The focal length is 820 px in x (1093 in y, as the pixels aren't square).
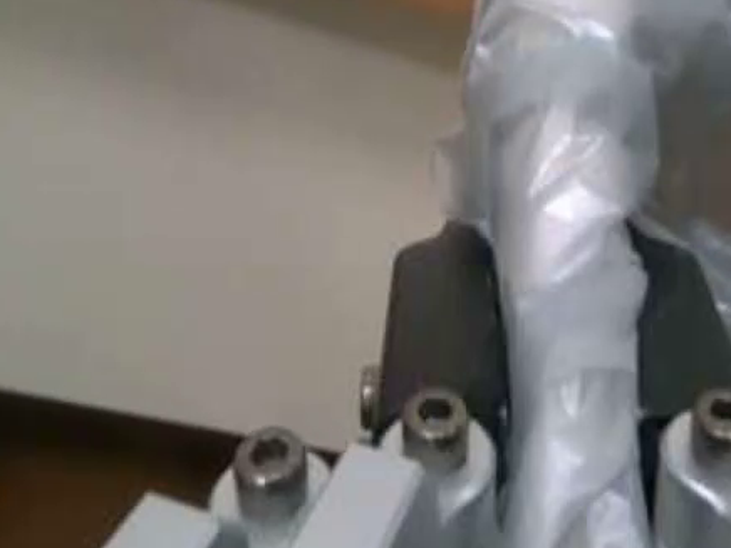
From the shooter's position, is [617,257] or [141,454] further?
[141,454]

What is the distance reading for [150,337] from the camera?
0.299 meters

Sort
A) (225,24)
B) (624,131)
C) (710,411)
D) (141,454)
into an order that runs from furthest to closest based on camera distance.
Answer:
(141,454), (225,24), (624,131), (710,411)

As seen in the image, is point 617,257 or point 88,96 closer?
point 617,257

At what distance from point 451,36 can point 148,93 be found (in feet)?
0.309

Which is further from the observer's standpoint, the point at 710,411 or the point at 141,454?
the point at 141,454

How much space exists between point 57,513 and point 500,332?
0.497 metres

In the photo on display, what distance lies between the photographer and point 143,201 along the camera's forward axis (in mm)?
275

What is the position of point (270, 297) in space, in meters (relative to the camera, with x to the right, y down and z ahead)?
(-0.032, 0.006, 0.292)

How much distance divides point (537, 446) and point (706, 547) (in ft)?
0.071

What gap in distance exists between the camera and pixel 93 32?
250 millimetres

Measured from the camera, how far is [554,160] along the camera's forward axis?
113mm

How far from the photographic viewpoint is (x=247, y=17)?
24.7 centimetres

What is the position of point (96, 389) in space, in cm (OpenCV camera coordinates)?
(-9.5, 3.1, 30.9)

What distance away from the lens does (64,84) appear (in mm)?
257

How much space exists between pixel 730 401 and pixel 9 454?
556 mm

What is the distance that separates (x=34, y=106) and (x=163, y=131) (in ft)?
0.124

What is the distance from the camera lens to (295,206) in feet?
0.909

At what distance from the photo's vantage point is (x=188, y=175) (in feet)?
0.889

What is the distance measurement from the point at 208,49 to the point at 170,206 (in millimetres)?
45

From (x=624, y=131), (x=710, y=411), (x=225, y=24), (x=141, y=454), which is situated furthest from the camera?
(x=141, y=454)

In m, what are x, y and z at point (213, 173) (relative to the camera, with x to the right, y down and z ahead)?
(-0.048, -0.025, 0.271)

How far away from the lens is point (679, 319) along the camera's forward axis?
0.110m
